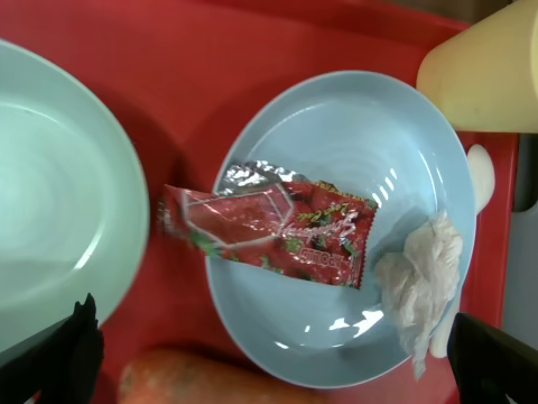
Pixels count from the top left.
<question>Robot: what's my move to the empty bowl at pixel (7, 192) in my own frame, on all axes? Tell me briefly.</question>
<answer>Looks like 12.1 centimetres to the left, 0.5 centimetres up and 7.8 centimetres forward.</answer>
